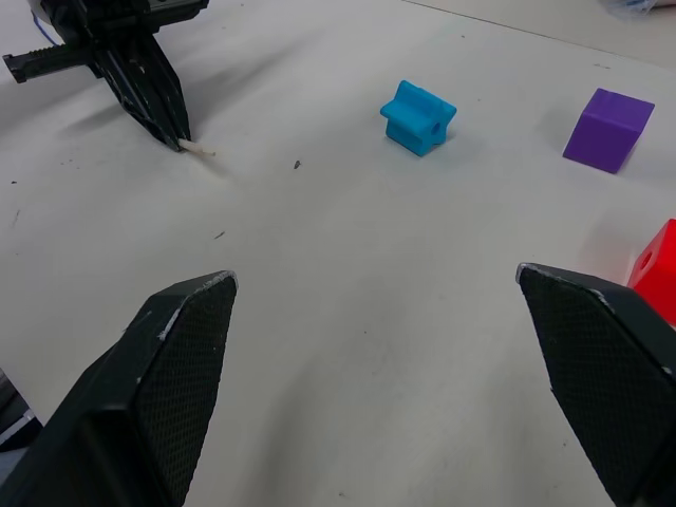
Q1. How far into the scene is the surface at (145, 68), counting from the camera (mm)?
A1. 249mm

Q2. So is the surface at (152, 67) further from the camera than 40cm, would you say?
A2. no

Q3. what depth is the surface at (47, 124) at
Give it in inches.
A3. 11.2in

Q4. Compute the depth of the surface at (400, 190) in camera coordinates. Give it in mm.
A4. 223mm

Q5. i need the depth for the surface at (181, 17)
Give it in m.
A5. 0.271m

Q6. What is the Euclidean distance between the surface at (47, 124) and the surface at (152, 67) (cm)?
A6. 9.7cm

